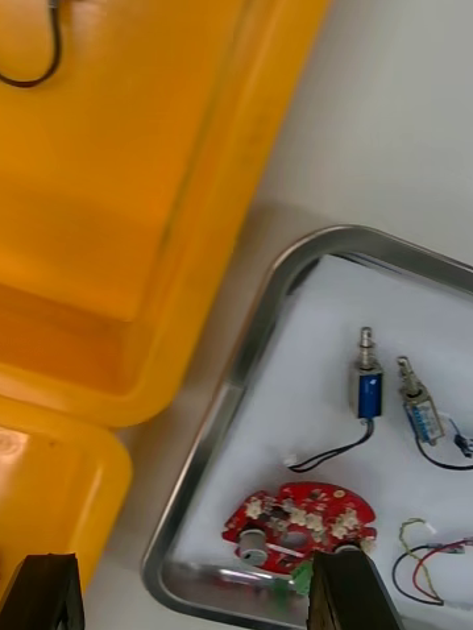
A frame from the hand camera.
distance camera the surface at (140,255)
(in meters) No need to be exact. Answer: 0.26 m
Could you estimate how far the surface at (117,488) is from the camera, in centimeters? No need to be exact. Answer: 23 cm
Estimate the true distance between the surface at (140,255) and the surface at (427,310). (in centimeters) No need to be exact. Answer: 15 cm
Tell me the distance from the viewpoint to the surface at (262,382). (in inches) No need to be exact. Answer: 11 in
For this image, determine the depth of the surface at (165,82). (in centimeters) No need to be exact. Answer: 23 cm
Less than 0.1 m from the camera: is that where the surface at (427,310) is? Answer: nope
